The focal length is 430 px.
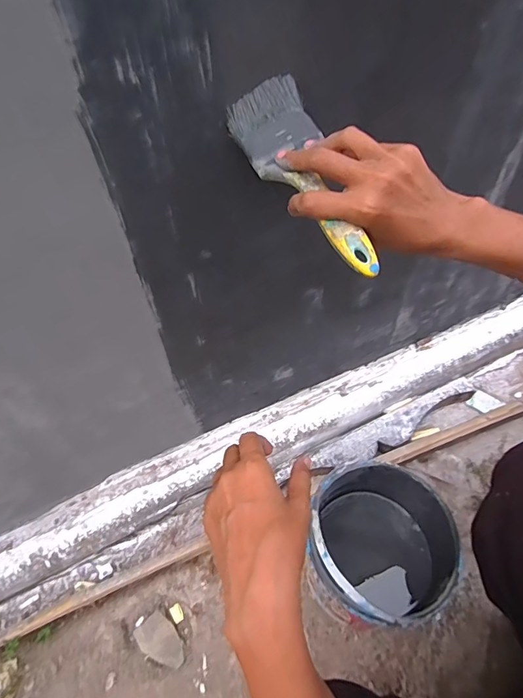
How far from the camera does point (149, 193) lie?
1.271 ft

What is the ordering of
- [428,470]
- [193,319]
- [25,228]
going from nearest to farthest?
[25,228] < [193,319] < [428,470]

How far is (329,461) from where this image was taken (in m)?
0.740

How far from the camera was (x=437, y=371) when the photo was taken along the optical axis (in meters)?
0.818

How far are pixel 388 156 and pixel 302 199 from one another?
67mm

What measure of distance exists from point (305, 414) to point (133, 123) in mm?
545

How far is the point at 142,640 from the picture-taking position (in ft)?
2.100

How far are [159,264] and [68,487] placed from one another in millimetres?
425

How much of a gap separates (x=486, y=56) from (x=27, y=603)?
938 millimetres

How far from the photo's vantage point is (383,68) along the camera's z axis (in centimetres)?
40.2

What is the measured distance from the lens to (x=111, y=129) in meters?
0.335

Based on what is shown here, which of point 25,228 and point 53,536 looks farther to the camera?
point 53,536

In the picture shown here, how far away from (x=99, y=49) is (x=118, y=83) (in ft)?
0.080

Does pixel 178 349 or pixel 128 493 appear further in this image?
pixel 128 493

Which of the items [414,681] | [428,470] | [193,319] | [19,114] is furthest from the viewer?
[428,470]

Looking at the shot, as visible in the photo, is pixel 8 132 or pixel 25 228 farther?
pixel 25 228

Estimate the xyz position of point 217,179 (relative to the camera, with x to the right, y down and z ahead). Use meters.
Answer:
(-0.042, -0.164, 0.407)

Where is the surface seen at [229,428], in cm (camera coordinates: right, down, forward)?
(-5.8, 14.2, 77.8)

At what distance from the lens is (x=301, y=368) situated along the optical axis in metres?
0.748

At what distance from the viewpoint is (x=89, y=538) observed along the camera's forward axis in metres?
0.668

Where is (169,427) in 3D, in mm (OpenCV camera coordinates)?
(-145, 123, 681)

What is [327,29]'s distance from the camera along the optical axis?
35.3 cm

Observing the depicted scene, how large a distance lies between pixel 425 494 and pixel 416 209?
15.94 inches
